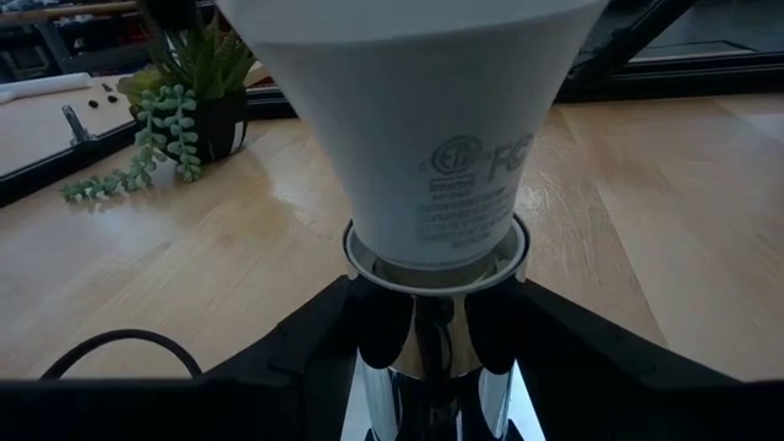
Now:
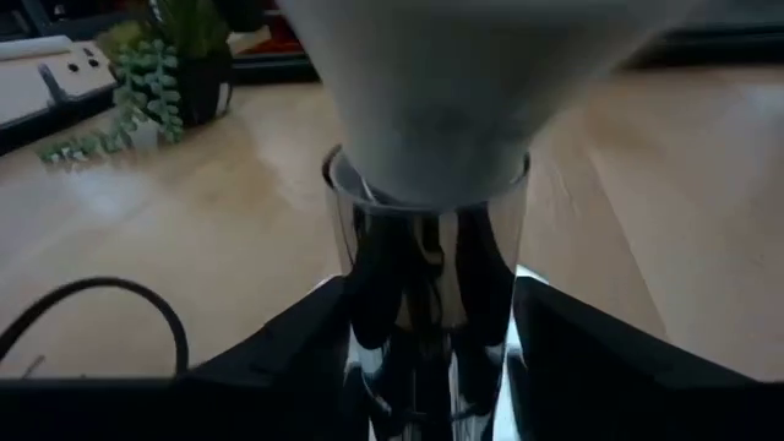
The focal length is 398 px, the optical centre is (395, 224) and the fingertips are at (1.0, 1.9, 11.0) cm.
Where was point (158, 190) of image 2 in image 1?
[177, 230]
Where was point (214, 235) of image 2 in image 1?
[232, 276]
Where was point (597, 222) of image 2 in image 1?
[607, 259]
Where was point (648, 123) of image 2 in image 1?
[653, 156]
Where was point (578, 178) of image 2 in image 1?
[587, 215]
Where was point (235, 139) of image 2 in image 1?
[250, 175]
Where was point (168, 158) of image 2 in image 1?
[185, 196]
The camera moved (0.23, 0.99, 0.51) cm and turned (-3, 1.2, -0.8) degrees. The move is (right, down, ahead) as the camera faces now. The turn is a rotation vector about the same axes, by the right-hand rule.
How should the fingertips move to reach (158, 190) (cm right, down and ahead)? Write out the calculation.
Same point in image 1: (177, 230)
Lens distortion: small
With the camera's turn undone = (177, 230) rotated by (3, -1.2, 0.8) degrees = (166, 206)
Disparity in y = 206 − 190 = 16 px
Pixels from centre = 206 − 224 = -18 px
Depth = (focal length × move down − pixels from centre × move ahead) ÷ disparity = (398 × 0.99 − (-18) × 0.51) ÷ 16 = (394.02 − (-9.18)) ÷ 16 = 403.2 ÷ 16 = 25.2 cm
Right of the camera = (x − centre x) × depth ÷ focal length = (158 − 395) × 25.2 ÷ 398 = -15.0 cm
Down from the camera = (y − centre y) × depth ÷ focal length = (190 − 224) × 25.2 ÷ 398 = -2.2 cm
From the fingertips = (right, down, depth) − fingertips = (-15.0, -2.2, 25.2) − (1.0, 1.9, 11.0) = (-16.0, -4.1, 14.2) cm
Would closing now pinch that exact spot? no
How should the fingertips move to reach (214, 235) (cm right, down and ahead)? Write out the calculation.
Same point in image 1: (232, 276)
Lens distortion: small
With the camera's turn undone = (232, 276) rotated by (3, -1.2, 0.8) degrees = (223, 253)
Disparity in y = 253 − 235 = 18 px
Pixels from centre = 253 − 224 = 29 px
Depth = (focal length × move down − pixels from centre × move ahead) ÷ disparity = (398 × 0.99 − 29 × 0.51) ÷ 18 = (394.02 − 14.79) ÷ 18 = 379.23 ÷ 18 = 21.1 cm
Right of the camera = (x − centre x) × depth ÷ focal length = (214 − 395) × 21.1 ÷ 398 = -9.6 cm
Down from the camera = (y − centre y) × depth ÷ focal length = (235 − 224) × 21.1 ÷ 398 = 0.6 cm
From the fingertips = (right, down, depth) − fingertips = (-9.6, 0.6, 21.1) − (1.0, 1.9, 11.0) = (-10.6, -1.3, 10.1) cm
Would closing now pinch that exact spot? no
